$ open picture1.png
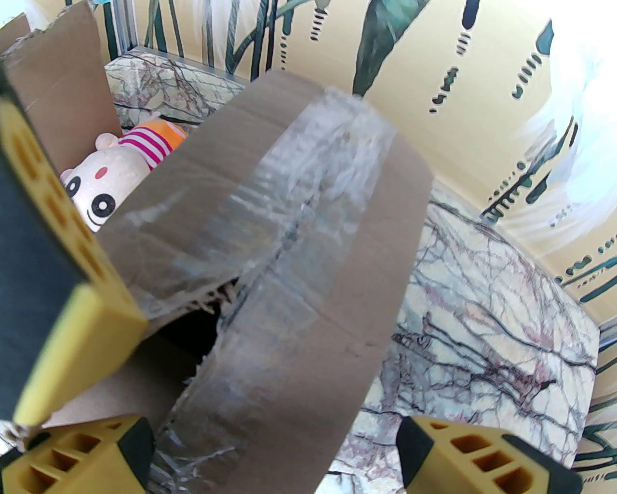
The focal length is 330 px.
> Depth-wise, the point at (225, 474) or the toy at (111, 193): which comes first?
point at (225, 474)
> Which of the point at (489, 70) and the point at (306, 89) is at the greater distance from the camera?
point at (489, 70)
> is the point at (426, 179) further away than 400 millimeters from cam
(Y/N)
N
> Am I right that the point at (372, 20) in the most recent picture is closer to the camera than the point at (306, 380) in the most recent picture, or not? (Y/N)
N
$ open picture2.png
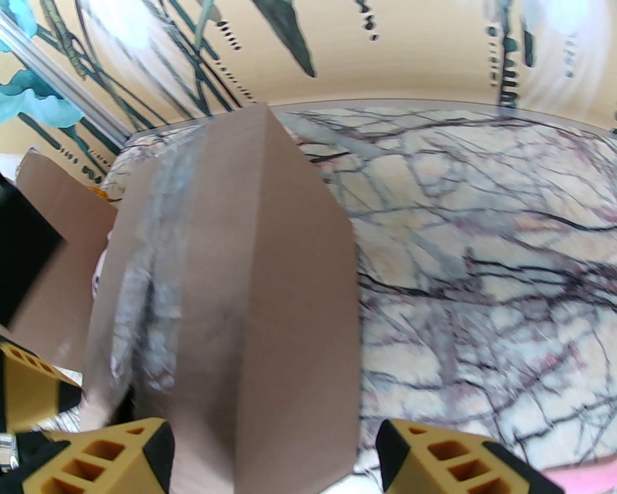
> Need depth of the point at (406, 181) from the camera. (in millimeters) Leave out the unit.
311
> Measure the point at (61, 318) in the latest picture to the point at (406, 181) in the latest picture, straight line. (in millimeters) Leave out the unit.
459
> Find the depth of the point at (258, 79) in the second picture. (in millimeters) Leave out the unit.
436
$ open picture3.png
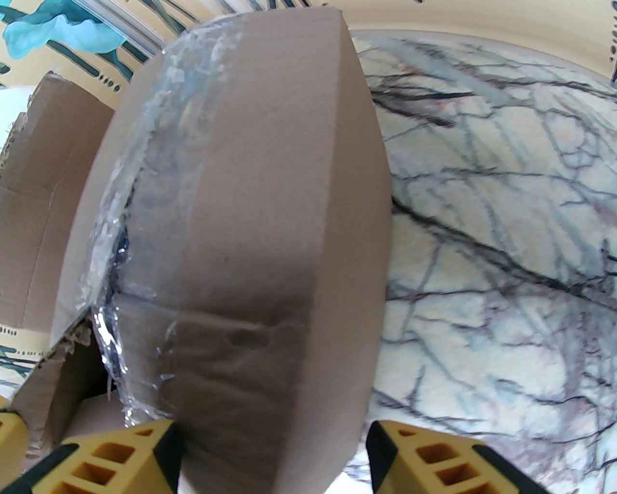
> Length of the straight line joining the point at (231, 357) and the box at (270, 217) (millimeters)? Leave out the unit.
39
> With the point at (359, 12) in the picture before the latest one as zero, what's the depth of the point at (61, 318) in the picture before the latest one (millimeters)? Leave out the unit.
79
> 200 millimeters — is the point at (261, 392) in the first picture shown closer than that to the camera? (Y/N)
Y
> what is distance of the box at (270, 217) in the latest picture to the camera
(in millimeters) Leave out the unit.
87
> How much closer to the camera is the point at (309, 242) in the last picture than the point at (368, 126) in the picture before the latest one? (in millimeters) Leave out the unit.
282
